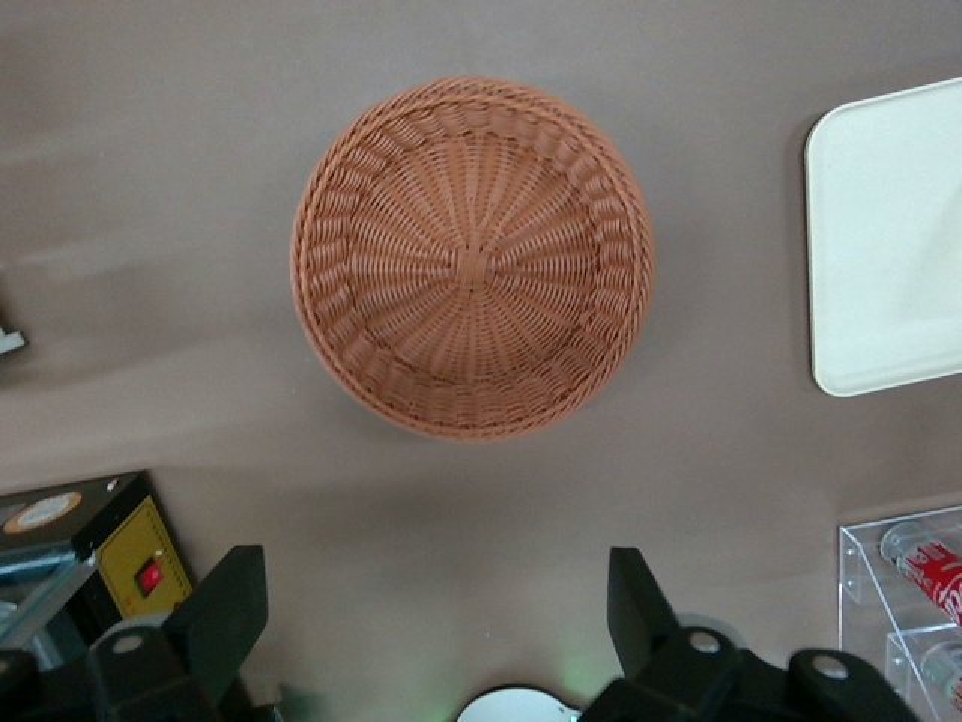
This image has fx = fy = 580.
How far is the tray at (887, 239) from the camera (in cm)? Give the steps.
Real span ≈ 26.7 cm
Edge pixels: (883, 95), (883, 388)
Span in pixels = 388 - 95 = 293 px
Depth = focal length * real span / span in pixels = 580 * 26.7 / 293 = 52.9 cm
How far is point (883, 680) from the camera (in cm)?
9.4
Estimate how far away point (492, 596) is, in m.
0.648
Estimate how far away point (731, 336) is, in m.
0.551
